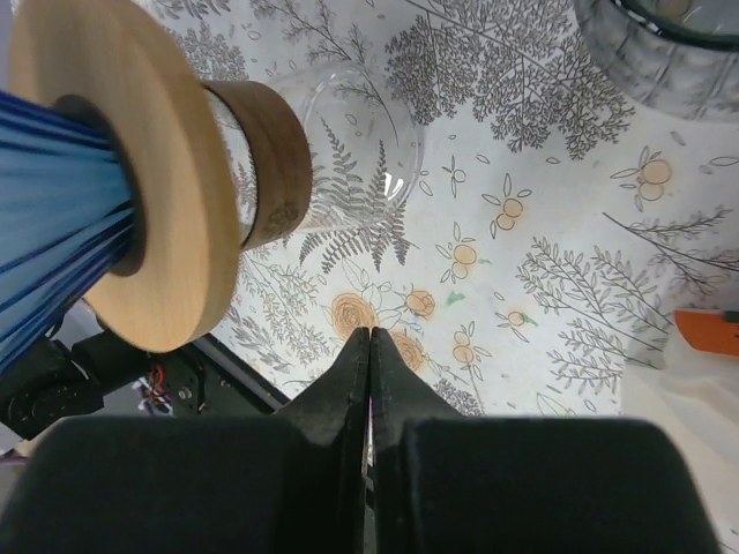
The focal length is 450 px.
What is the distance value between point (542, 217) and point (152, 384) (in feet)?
1.598

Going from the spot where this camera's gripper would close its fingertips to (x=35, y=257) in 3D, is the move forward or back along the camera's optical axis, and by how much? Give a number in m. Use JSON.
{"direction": "back", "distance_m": 0.031}

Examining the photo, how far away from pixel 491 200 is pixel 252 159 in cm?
12.0

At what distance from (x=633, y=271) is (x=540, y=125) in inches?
3.01

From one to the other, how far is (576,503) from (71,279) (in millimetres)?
142

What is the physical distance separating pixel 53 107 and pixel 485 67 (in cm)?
17.2

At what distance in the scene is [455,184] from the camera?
0.763 ft

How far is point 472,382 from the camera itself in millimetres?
267

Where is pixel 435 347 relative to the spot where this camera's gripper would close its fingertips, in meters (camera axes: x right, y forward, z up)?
(0.039, 0.126, -0.021)

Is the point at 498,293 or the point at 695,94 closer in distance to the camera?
the point at 695,94

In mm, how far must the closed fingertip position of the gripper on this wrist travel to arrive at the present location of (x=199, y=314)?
54

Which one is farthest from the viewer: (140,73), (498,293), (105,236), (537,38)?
(498,293)

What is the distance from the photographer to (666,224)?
184 millimetres

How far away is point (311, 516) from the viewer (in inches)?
1.72

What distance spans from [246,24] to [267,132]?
0.514 feet

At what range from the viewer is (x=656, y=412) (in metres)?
0.155

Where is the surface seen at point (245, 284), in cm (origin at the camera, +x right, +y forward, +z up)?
(-10.4, 36.6, -0.2)

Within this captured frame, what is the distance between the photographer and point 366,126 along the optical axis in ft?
0.825

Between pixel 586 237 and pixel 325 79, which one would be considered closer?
pixel 586 237

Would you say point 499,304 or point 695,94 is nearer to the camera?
point 695,94

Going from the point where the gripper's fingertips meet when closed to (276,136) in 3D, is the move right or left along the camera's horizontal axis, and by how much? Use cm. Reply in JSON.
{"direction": "left", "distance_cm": 3.5}

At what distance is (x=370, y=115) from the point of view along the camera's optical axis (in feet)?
0.813

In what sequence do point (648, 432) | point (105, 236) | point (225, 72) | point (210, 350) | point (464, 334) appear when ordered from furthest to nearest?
1. point (210, 350)
2. point (225, 72)
3. point (464, 334)
4. point (105, 236)
5. point (648, 432)

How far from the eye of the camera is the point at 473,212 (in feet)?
0.761

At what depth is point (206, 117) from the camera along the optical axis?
0.387 feet

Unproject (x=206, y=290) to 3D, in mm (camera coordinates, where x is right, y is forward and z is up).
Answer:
(-49, 131, -2)

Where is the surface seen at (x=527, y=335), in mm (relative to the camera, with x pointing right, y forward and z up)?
(80, 237, -28)
